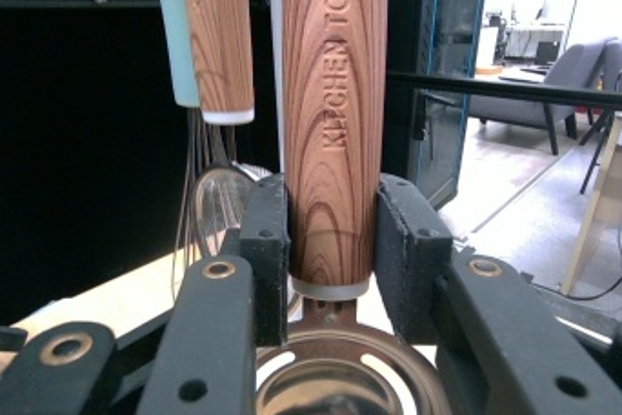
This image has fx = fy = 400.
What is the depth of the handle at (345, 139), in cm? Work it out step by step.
Physical size ≈ 2.3 cm
Edges: (284, 139), (381, 139)
Size in pixels = 381 − 284 = 97 px
Distance = focal length × physical size ÷ size in pixels = 400 × 2.3 ÷ 97 = 9.5 cm
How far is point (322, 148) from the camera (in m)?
0.091
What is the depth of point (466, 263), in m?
0.074
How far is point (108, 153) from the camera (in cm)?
109.5
